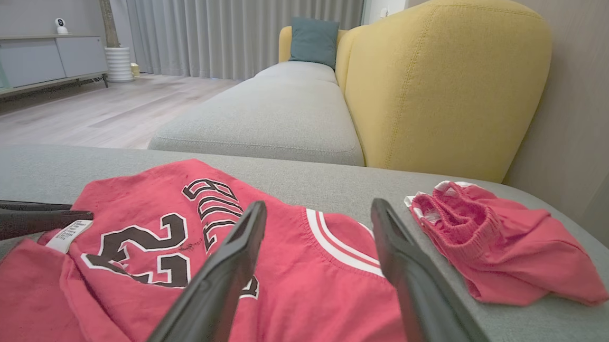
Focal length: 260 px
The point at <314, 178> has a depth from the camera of 0.397 metres.
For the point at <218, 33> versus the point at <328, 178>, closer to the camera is the point at <328, 178>.
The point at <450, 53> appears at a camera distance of 0.477 metres.
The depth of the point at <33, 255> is 0.191 metres.
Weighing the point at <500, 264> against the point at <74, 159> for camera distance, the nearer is the point at <500, 264>.
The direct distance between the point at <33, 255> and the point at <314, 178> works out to 0.306 metres.
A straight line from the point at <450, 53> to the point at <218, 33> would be 3.636 metres long.
